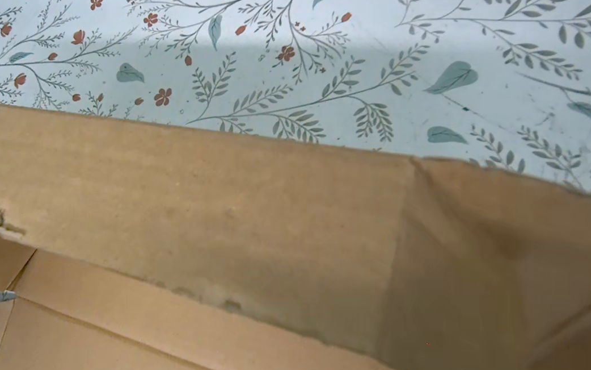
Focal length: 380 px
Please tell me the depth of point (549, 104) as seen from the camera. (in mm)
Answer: 266
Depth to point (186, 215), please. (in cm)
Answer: 9.4
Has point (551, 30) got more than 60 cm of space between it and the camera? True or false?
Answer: False.
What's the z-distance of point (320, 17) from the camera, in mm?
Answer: 310
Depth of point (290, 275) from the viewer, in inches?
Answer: 3.3
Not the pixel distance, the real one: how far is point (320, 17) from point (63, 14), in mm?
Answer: 265
